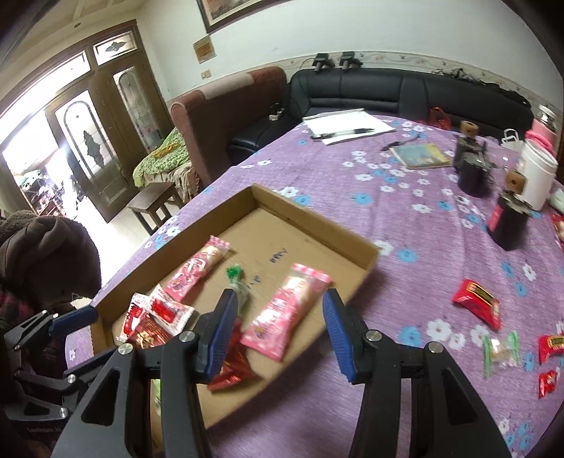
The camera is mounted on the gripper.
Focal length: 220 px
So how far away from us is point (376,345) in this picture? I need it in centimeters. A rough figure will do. roughly 7 centimeters
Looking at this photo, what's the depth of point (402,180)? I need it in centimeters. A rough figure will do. roughly 30 centimeters
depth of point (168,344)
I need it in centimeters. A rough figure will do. roughly 7 centimeters
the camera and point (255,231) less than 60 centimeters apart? yes
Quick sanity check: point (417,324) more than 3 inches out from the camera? yes
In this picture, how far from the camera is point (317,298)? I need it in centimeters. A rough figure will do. roughly 20 centimeters
